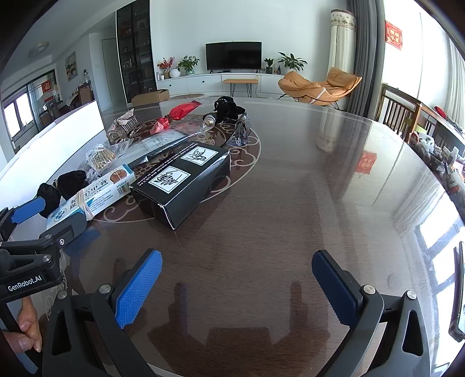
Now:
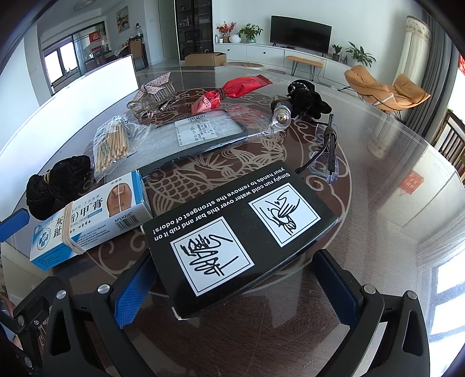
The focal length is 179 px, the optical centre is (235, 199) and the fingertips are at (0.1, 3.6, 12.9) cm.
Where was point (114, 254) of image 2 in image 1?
[115, 212]
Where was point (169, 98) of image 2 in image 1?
[134, 127]
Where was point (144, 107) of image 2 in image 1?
[118, 135]
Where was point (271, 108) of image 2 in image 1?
[203, 120]
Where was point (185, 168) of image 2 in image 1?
[153, 161]
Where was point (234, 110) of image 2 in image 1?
[179, 126]
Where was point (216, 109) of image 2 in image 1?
[167, 128]
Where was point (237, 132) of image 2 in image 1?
[182, 137]
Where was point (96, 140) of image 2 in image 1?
[89, 158]
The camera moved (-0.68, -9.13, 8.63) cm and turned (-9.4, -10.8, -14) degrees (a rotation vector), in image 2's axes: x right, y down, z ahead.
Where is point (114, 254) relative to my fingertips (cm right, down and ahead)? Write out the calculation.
Match in image 1: (115, 212)
Lens distortion: too large to triangulate
Depth ≈ 11.4 cm
Right of the camera ≈ -9.7 cm
Down from the camera ≈ 4.4 cm
From the fingertips = (right, down, depth) − fingertips = (-9.7, 4.4, 11.4) − (0.1, 3.6, 12.9) = (-9.8, 0.8, -1.5) cm
Between the fingers? no
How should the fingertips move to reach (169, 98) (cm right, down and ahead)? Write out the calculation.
Match in image 1: (134, 127)
Lens distortion: too large to triangulate
Depth ≈ 21.4 cm
Right of the camera ≈ -9.5 cm
Down from the camera ≈ -14.6 cm
From the fingertips = (right, down, depth) − fingertips = (-9.5, -14.6, 21.4) − (0.1, 3.6, 12.9) = (-9.6, -18.2, 8.5) cm
Between the fingers? no
